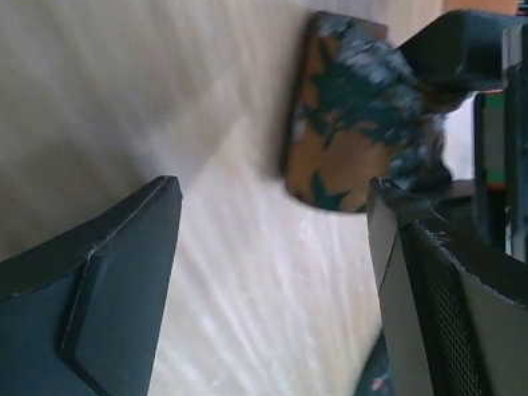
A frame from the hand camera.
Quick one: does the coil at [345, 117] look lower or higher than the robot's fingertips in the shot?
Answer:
Higher
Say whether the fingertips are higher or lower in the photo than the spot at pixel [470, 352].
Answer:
Higher
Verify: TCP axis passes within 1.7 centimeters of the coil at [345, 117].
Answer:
Nope
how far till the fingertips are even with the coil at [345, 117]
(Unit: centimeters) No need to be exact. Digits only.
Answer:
4
